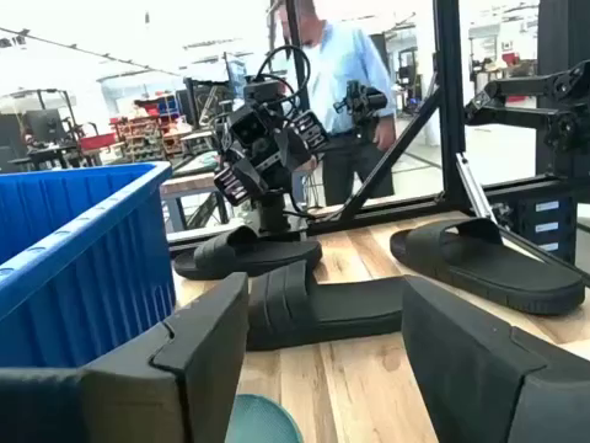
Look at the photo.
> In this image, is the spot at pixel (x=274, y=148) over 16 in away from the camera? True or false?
True.
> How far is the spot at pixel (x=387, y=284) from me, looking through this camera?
48.8 cm.
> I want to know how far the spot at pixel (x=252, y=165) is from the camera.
60.5 cm.
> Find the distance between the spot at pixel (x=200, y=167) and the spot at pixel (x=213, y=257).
156.0 cm.
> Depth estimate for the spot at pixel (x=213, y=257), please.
62.8 cm.
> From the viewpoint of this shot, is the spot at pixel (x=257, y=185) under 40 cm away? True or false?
False.
